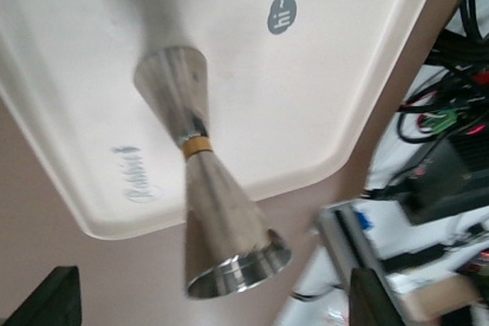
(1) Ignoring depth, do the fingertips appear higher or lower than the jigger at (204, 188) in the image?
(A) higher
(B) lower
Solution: (B) lower
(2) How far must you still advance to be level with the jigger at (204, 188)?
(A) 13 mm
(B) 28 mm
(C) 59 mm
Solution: (B) 28 mm
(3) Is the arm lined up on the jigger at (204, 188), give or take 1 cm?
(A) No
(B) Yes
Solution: (A) No
